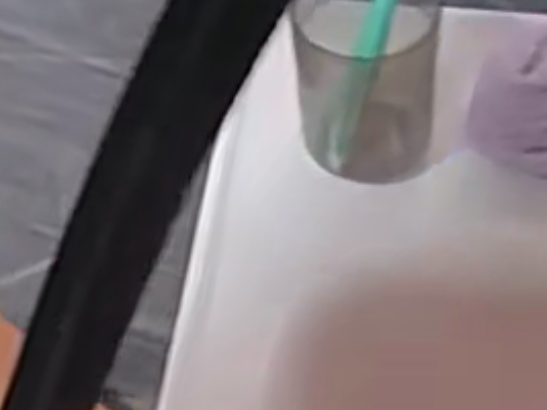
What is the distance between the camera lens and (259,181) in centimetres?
67.0

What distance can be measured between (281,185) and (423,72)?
0.104 metres

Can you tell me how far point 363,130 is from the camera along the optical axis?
72.6 cm

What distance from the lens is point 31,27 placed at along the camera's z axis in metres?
1.091

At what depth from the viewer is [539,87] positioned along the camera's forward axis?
0.613 m

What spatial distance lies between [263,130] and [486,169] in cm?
12.2

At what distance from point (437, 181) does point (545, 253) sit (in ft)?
0.230

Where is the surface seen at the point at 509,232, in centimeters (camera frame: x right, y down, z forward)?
(12.7, 1.5, 65.8)

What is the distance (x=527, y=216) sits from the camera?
654 mm

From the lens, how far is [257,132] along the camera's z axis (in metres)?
0.664

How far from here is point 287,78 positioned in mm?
650

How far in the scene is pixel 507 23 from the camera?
73.4 cm

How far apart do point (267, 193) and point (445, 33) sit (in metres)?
0.166

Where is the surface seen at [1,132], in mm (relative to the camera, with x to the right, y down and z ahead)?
(-254, -69, 1192)

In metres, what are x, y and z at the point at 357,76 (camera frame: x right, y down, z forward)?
(0.042, -0.065, 0.622)

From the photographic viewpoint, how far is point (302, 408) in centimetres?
66.8
